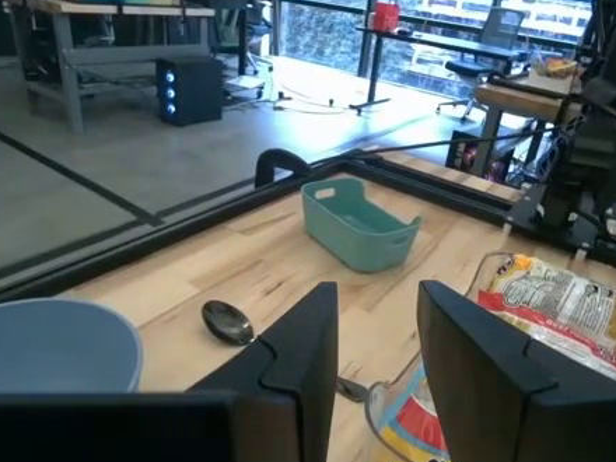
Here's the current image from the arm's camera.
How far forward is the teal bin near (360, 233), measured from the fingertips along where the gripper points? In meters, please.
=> 0.380
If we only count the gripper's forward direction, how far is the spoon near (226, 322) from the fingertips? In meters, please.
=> 0.259
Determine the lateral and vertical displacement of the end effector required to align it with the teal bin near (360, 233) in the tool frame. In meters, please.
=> right: 0.008; down: 0.128
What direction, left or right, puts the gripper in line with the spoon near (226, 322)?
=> left
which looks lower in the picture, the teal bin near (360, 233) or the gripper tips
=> the gripper tips
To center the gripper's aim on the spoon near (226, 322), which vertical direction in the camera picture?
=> down
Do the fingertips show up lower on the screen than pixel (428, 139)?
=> yes
